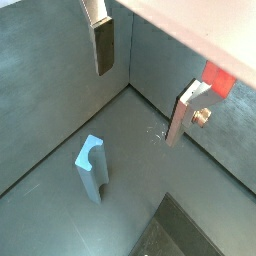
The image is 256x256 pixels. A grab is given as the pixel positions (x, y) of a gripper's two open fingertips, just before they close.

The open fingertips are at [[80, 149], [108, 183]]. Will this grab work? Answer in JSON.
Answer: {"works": true}

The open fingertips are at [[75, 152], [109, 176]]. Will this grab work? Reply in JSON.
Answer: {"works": true}

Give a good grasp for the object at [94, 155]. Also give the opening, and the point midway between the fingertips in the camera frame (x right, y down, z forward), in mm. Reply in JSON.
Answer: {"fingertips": [[70, 191], [112, 143]], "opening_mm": 82, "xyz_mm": [-47, 41, 233]}

